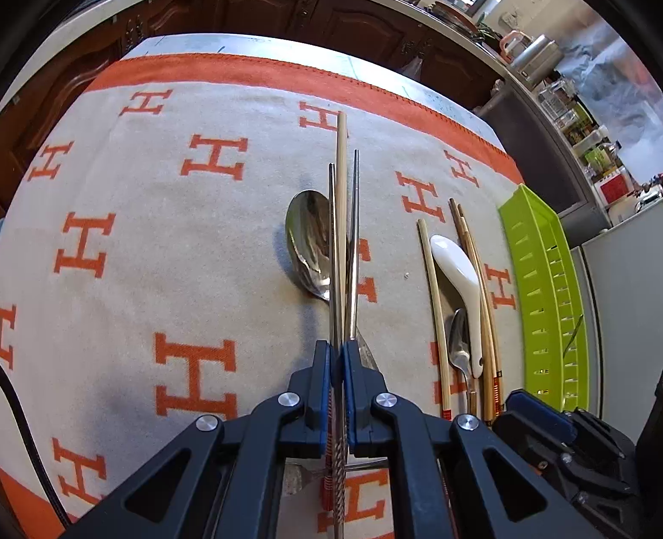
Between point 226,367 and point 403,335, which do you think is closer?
point 226,367

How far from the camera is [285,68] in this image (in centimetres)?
24.4

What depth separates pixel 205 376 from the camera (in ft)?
0.394

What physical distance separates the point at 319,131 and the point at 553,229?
13.87 inches

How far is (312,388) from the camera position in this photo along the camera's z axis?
0.281ft

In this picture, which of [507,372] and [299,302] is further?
[507,372]

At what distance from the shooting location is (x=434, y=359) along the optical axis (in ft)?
0.563

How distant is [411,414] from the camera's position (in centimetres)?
7.1

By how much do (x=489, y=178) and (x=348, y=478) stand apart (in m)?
0.377

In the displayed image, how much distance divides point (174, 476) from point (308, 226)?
134 millimetres

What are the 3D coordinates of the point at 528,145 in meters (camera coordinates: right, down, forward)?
(0.661, -0.429, 0.628)

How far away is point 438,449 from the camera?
0.062 m

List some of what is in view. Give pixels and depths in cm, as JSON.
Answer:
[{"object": "large metal spoon", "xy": [309, 245], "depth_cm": 14.8}]

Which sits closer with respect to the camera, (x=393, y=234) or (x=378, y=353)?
(x=378, y=353)

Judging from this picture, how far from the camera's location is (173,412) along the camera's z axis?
0.347 ft

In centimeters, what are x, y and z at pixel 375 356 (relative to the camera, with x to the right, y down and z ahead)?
(2.8, 5.4, 15.7)

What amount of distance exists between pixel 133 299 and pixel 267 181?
118 mm

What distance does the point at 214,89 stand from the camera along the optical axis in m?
0.195
